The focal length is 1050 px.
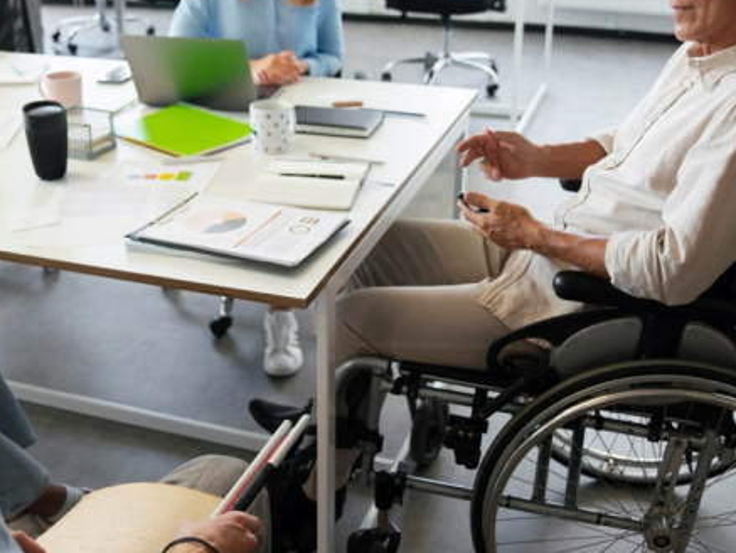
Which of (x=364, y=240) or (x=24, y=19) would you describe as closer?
(x=364, y=240)

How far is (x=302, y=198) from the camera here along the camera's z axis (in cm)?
201

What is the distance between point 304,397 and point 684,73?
4.15 feet

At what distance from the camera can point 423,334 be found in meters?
1.93

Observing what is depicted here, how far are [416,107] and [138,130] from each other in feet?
2.28

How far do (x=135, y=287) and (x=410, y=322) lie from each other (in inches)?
62.7

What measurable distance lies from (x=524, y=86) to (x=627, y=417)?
3.73 metres

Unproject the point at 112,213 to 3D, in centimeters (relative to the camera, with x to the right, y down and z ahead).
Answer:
(-49, -12, 198)

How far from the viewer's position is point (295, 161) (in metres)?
2.20

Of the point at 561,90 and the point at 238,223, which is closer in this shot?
the point at 238,223

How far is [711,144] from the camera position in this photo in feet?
5.67

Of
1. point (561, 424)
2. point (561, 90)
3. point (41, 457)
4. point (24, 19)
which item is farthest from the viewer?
point (561, 90)

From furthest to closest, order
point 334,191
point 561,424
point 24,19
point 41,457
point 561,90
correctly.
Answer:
point 561,90
point 24,19
point 41,457
point 334,191
point 561,424

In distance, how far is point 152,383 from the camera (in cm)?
280

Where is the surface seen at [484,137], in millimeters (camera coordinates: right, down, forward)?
(250, -301, 2267)

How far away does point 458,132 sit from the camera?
254 cm

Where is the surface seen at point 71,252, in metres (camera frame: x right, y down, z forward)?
(-0.52, -0.04, 1.83)

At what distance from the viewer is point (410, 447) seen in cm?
222

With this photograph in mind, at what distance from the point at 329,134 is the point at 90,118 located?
1.86ft

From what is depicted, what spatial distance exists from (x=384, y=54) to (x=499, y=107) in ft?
4.27

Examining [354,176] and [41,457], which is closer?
[354,176]

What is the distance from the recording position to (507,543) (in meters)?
2.27

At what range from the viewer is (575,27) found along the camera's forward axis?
6.56 metres
